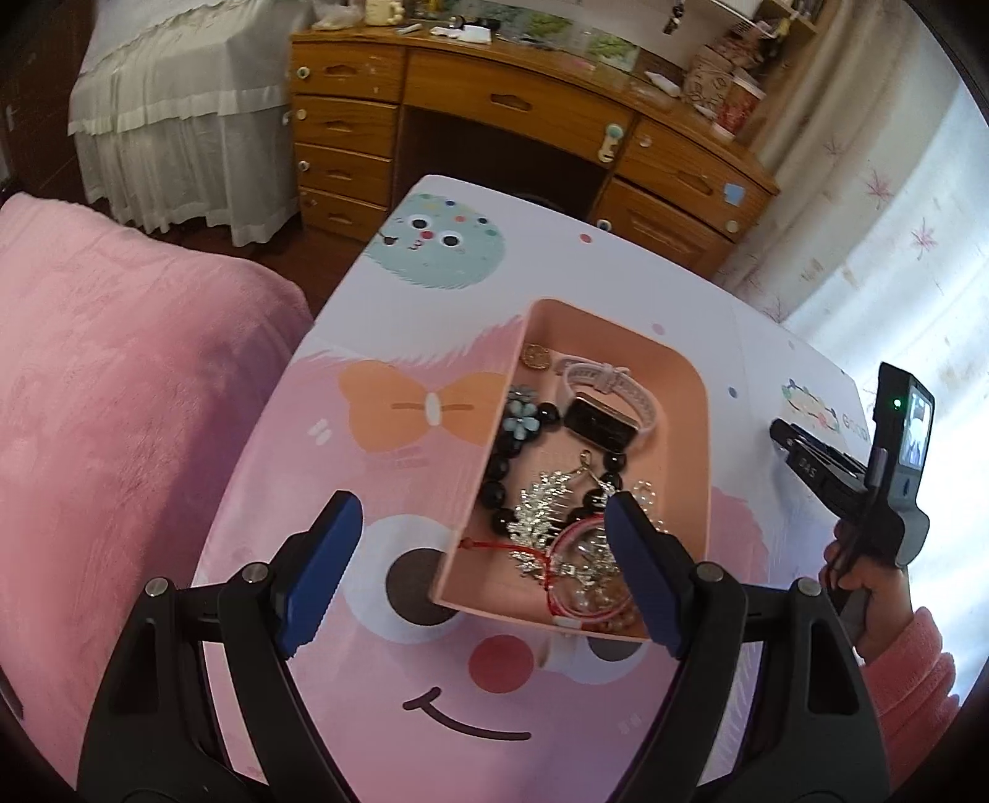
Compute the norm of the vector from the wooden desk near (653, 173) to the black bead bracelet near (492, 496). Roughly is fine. That's roughly 77 cm.
